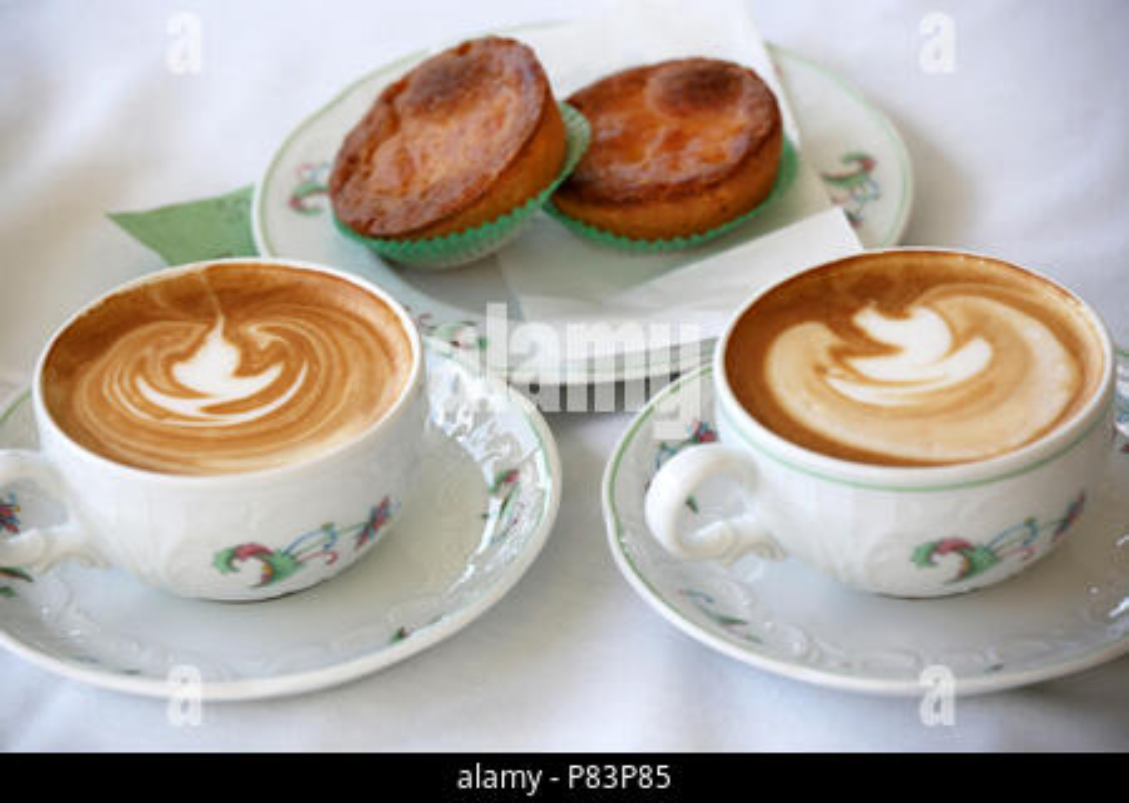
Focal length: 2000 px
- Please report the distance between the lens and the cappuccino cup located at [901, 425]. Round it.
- 45 centimeters
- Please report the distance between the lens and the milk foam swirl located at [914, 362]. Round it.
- 47 centimeters
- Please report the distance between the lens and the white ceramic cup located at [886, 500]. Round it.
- 44 centimeters
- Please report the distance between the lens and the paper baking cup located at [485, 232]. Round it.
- 60 centimeters
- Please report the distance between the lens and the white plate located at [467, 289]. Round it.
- 61 centimeters
